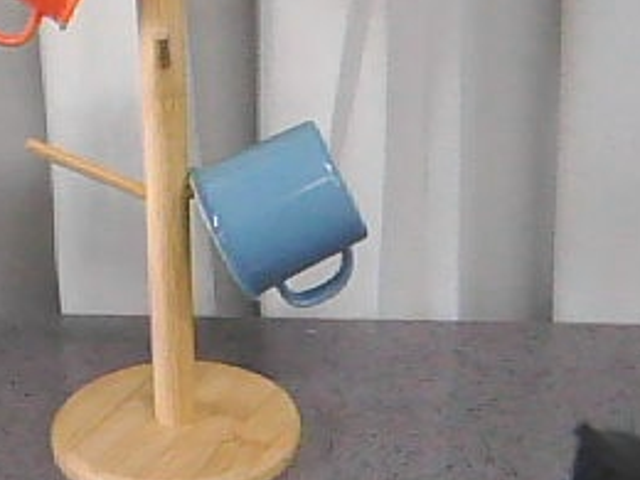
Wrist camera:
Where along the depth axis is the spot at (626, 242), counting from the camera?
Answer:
About 76.6 cm from the camera.
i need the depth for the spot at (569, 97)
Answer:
Somewhere near 73.2 cm.
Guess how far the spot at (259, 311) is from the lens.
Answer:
81.1 cm.
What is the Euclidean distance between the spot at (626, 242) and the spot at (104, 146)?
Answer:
Just about 33.1 cm.
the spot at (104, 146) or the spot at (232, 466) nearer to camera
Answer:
The spot at (232, 466), it seems.
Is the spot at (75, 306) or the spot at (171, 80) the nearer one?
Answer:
The closer one is the spot at (171, 80).
